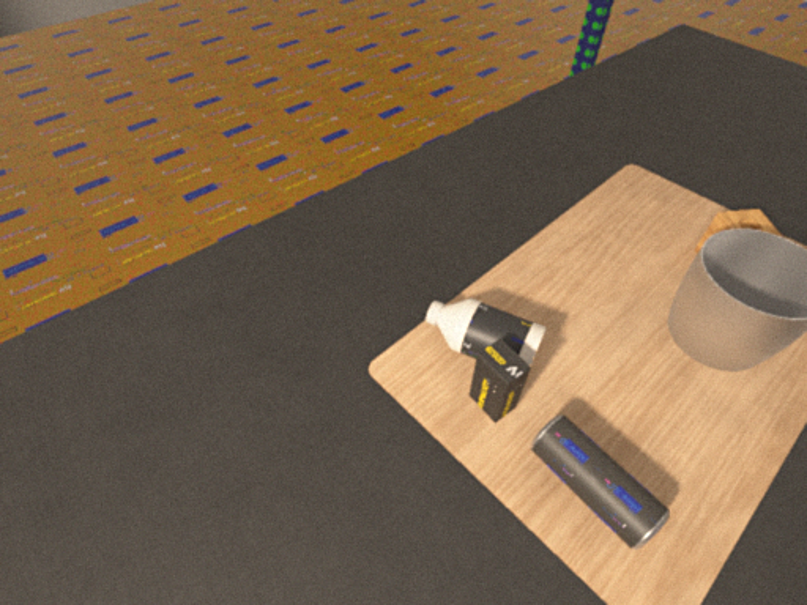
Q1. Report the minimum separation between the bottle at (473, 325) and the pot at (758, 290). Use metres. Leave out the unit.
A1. 0.171

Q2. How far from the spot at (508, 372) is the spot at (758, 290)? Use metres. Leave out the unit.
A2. 0.389

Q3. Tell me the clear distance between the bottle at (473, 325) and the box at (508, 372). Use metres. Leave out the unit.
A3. 0.006

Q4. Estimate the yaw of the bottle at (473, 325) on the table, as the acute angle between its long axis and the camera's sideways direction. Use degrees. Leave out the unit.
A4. 28

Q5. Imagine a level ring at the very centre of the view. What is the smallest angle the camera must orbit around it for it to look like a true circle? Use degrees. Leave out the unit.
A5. 39

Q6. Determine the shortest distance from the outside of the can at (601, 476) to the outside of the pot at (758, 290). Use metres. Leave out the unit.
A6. 0.199

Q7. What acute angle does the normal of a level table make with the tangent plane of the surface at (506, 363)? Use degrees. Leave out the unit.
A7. 90

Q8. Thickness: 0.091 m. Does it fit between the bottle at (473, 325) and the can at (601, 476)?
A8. no

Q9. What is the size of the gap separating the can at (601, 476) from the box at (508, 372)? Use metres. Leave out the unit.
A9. 0.044

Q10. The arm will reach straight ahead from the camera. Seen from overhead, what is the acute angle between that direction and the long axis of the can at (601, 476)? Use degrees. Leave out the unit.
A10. 39

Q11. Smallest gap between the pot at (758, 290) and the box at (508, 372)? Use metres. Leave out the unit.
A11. 0.228

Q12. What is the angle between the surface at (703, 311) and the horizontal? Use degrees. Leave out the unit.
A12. 88

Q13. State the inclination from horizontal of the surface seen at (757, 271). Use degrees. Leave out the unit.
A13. 86

